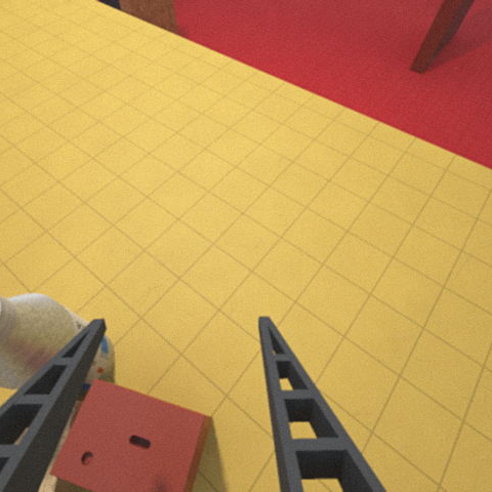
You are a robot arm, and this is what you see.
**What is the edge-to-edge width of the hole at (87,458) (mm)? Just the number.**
7

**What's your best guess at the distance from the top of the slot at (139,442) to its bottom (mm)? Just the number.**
8

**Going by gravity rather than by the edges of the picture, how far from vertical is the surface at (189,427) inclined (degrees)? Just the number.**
90

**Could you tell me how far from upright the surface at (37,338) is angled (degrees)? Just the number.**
30

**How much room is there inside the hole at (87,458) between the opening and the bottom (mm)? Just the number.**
4

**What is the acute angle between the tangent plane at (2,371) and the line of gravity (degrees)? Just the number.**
30

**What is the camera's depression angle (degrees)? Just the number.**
60

